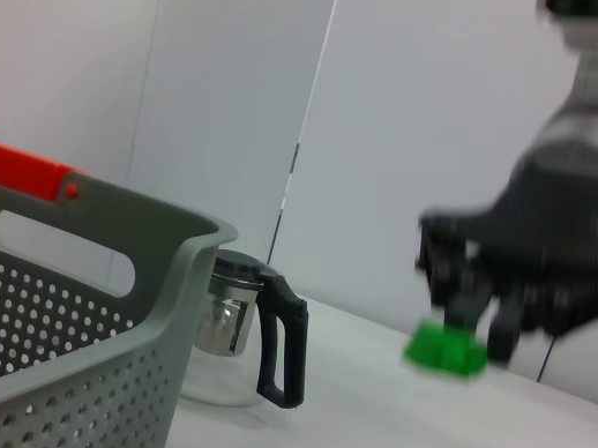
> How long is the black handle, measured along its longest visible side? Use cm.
10.8 cm, roughly.
